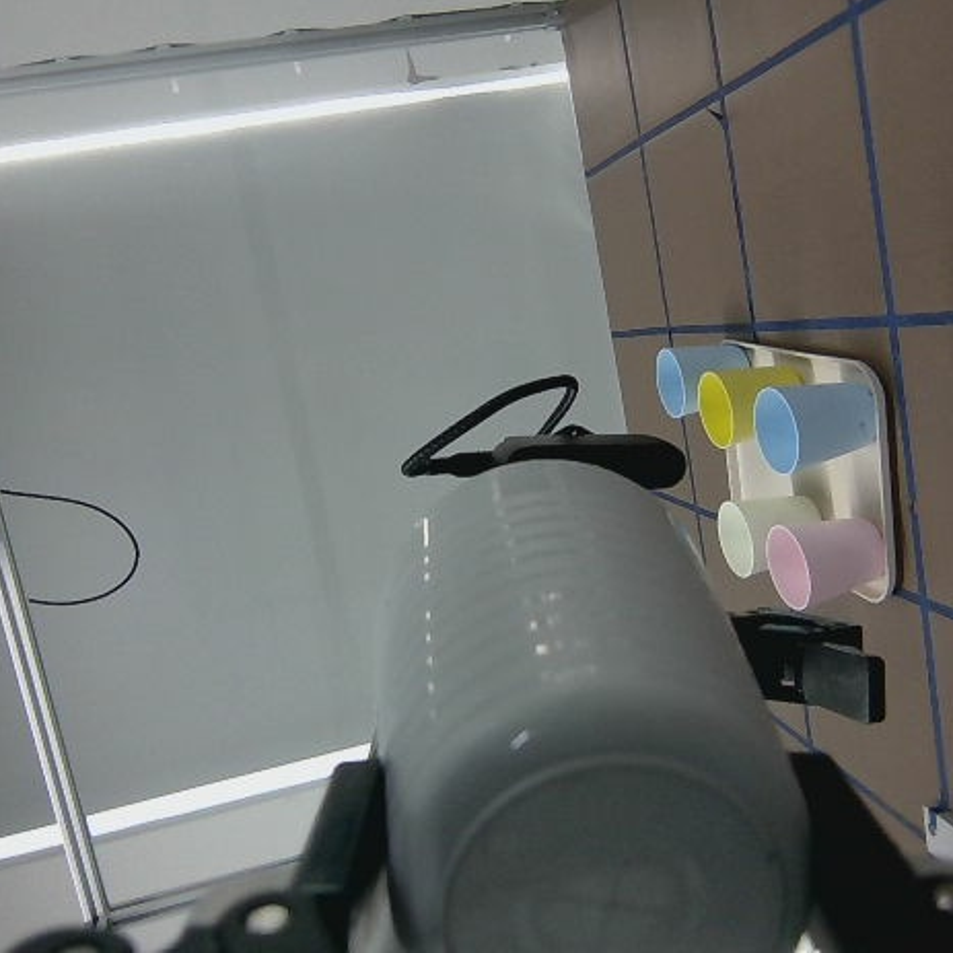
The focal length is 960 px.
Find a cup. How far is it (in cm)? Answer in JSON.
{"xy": [822, 560], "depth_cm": 81.5}
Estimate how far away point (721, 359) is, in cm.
101.5
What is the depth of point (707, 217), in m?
1.06
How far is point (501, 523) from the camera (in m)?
0.17
